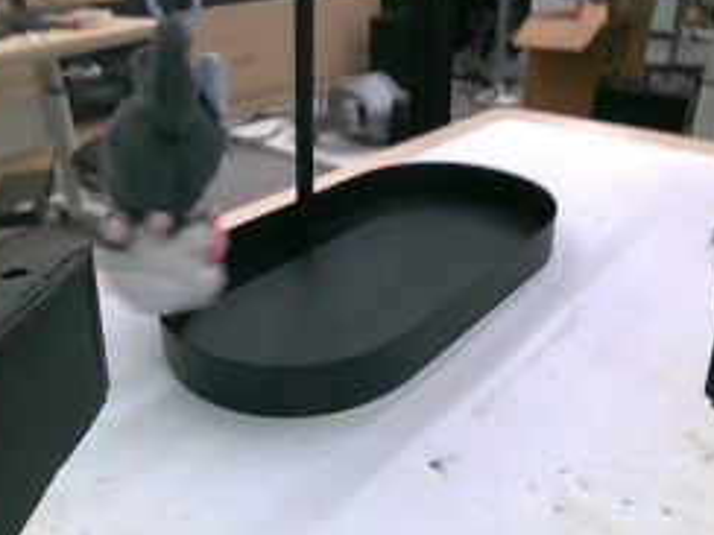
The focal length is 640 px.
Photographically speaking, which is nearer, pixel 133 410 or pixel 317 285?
pixel 133 410

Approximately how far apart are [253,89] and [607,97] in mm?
1625

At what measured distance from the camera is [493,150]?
633mm

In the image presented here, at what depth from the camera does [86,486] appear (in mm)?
263

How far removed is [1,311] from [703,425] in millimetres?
302

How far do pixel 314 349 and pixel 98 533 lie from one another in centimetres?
13.8

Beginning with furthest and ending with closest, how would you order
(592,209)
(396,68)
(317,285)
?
(396,68) → (592,209) → (317,285)

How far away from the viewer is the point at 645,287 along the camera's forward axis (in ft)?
1.296

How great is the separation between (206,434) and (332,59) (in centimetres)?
321.6

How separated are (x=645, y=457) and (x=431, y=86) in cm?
162.6

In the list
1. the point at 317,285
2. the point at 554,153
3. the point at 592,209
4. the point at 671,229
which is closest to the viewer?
the point at 317,285

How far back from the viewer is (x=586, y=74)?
2254 mm

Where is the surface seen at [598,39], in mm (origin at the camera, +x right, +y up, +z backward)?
(859, 815, -2243)

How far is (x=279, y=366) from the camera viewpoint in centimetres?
28.3

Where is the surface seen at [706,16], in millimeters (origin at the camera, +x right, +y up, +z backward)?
(1927, 1390, -3467)

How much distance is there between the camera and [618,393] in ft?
1.014

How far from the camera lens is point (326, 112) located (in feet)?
8.281

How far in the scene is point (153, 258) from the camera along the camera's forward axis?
1.047 feet

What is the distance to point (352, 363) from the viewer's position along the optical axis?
291 mm

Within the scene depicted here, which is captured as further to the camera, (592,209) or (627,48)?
(627,48)

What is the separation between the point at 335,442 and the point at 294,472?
0.023 metres

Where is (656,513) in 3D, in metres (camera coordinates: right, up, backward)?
(0.115, -0.094, -0.249)

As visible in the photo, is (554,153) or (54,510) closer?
(54,510)
